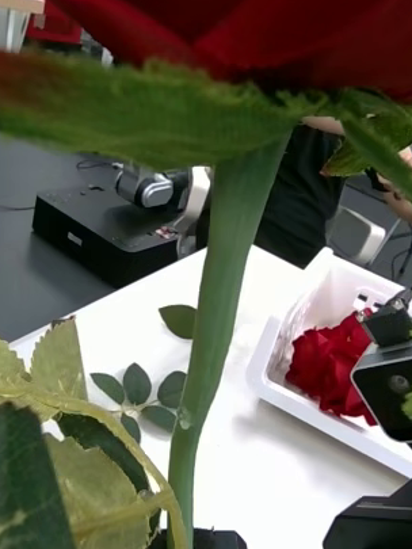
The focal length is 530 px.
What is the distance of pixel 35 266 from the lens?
85.78 inches

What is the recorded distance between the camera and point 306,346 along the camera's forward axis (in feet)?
2.11

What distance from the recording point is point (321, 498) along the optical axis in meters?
0.53

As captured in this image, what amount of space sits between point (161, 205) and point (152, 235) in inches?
10.93

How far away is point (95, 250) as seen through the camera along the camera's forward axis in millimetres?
2222

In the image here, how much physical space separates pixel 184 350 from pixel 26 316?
135.0 centimetres

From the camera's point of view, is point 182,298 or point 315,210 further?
point 315,210

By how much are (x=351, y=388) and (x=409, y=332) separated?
0.35m

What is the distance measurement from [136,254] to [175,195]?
55.2 centimetres

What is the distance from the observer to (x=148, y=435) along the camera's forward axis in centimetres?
53.3

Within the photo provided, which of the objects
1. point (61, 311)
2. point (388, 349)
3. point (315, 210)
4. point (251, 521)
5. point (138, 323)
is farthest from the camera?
point (61, 311)

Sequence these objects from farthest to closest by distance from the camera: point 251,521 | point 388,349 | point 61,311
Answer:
point 61,311
point 251,521
point 388,349

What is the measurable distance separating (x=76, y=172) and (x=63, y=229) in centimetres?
101.2

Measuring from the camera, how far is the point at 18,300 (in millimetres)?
1943

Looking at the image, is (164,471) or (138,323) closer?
(164,471)

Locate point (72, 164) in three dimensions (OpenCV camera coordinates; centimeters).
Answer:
(-84.0, -69.0, 331.8)

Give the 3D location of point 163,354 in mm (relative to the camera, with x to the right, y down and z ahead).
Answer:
(-53, 99, 659)

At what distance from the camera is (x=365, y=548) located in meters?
0.23

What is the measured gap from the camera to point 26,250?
226.3 centimetres

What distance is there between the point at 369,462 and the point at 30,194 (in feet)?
8.24

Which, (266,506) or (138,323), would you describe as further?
(138,323)

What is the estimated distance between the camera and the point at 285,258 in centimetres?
142.0

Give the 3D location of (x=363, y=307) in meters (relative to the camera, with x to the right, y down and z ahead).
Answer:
(0.231, 0.048, 0.791)
